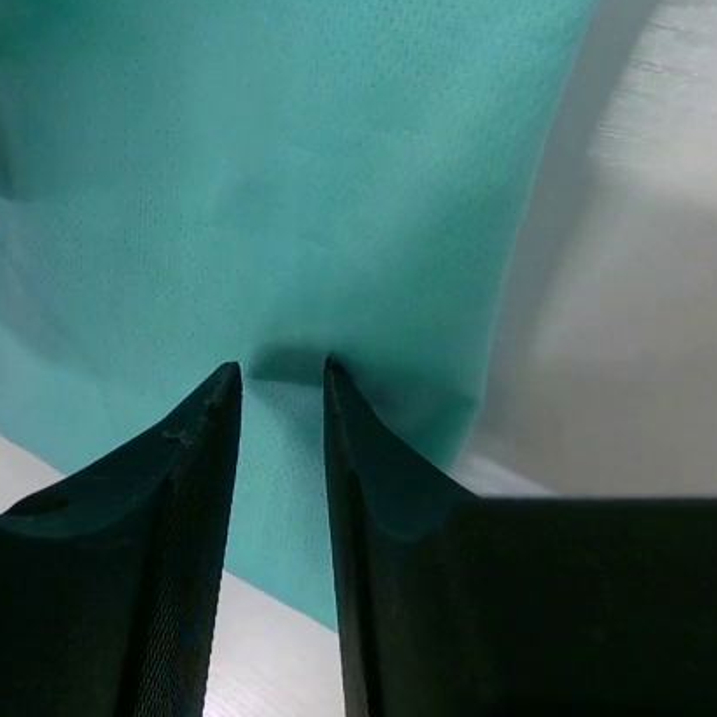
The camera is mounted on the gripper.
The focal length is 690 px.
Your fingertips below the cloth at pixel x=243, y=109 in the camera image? yes
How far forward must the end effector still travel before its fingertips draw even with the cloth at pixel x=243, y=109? 33 mm
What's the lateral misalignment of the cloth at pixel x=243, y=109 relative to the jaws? 7 mm left
